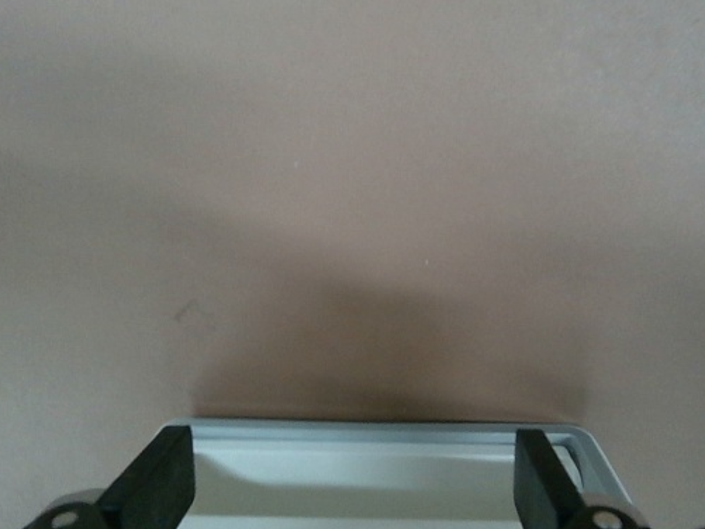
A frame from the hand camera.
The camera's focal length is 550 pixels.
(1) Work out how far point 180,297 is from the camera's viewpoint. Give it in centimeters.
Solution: 35.4
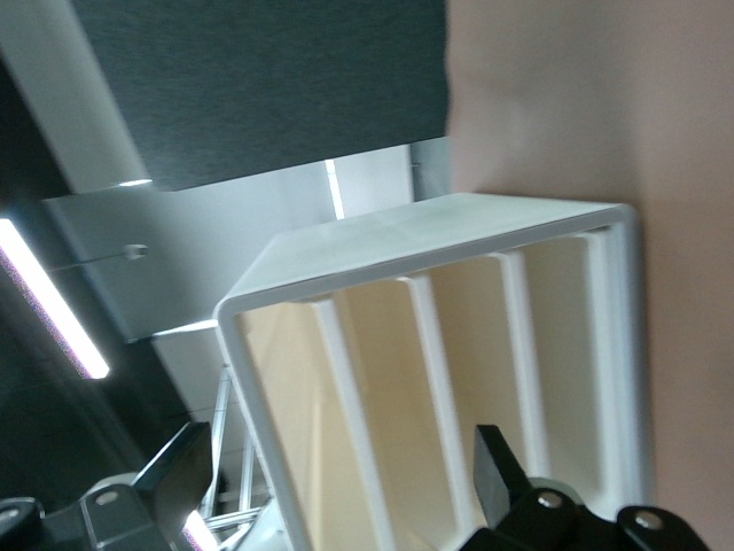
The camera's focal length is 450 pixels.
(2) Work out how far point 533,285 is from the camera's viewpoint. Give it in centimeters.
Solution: 35.2
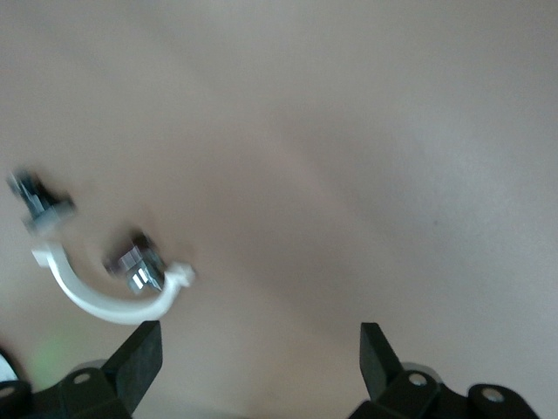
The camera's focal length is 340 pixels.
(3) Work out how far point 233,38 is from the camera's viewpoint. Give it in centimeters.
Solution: 31.9
